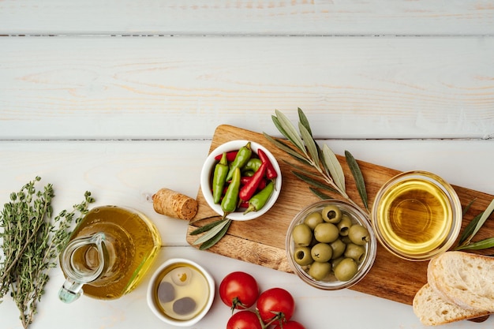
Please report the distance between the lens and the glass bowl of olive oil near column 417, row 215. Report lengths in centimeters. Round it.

75 centimeters.

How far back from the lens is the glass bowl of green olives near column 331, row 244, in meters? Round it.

0.71 meters.

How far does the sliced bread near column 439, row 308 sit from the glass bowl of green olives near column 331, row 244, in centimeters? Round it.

14 centimeters.

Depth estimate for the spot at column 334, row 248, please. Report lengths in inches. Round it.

28 inches.

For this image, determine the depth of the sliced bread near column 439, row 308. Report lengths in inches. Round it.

29 inches.

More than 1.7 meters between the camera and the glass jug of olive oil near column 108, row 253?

No.

